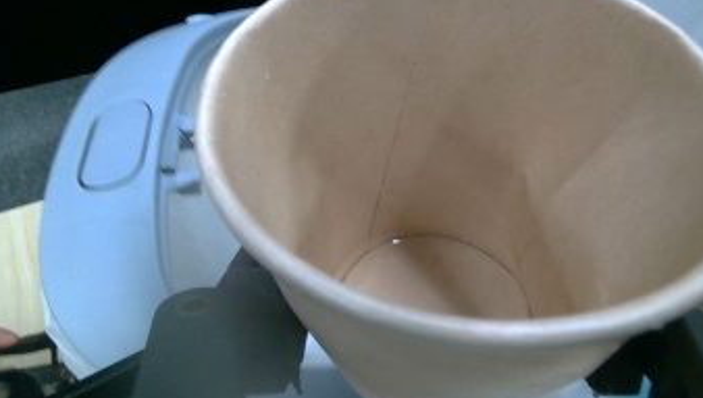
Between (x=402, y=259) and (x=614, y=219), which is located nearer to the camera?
(x=614, y=219)

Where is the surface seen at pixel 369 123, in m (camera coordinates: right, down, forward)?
(0.005, -0.019, 0.113)

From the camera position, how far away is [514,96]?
3.86 inches

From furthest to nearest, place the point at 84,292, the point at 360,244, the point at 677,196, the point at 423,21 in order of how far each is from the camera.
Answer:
the point at 360,244 → the point at 84,292 → the point at 423,21 → the point at 677,196

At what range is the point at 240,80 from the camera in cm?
7.1

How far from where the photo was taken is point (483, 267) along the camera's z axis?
0.482ft

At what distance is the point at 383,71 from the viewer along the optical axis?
0.099m

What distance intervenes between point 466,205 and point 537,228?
3.1cm

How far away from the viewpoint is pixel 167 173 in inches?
6.37

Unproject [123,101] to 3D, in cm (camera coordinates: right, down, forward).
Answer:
(-8.5, -3.7, 17.6)

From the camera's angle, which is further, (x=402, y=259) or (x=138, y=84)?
(x=138, y=84)

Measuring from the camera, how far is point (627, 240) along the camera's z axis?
7.7 centimetres

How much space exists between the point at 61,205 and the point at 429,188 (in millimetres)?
117

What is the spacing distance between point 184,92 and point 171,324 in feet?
0.467

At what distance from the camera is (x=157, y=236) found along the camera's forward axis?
0.466 ft

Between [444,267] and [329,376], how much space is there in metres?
0.052

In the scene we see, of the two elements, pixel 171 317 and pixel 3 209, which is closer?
pixel 171 317

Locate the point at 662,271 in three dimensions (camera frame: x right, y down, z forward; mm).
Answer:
(46, 11, 64)

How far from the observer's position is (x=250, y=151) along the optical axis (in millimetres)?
74

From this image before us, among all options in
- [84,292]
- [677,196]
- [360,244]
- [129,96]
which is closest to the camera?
[677,196]

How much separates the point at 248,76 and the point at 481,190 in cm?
8.3

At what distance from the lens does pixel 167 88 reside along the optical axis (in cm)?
17.9
